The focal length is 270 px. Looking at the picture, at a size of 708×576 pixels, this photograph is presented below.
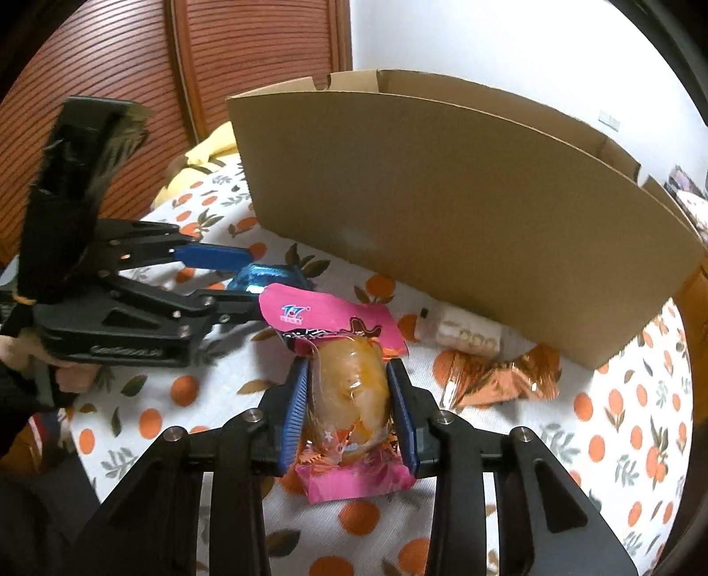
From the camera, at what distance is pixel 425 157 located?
109mm

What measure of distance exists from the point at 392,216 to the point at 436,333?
0.234 ft

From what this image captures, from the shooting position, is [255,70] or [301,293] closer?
[301,293]

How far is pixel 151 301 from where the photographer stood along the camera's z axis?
0.106 metres

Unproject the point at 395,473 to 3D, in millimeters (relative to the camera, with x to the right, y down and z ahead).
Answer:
(21, 77, 96)

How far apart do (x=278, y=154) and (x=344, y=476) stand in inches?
7.21

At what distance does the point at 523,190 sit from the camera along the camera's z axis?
93mm

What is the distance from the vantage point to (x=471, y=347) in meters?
0.141

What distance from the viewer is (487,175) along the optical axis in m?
0.098

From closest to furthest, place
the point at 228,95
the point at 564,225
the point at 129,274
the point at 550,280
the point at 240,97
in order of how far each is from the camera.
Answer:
the point at 564,225 < the point at 550,280 < the point at 240,97 < the point at 129,274 < the point at 228,95

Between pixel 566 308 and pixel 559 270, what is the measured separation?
0.028 metres

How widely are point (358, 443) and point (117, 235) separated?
0.188 meters

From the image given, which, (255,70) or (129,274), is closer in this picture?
(129,274)

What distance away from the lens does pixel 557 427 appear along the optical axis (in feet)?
0.362

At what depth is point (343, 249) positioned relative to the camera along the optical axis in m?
0.194

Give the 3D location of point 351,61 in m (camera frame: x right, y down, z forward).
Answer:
(0.037, -1.812, 1.563)

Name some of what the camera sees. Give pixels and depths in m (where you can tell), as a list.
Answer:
- copper foil packet [505,372]: 0.116 m
- slatted wooden door [111,89]
- white wrapped snack [465,337]: 0.142 m
- blue packet [266,277]
- pink packet [350,390]: 0.096 m

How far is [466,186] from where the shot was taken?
10.9cm
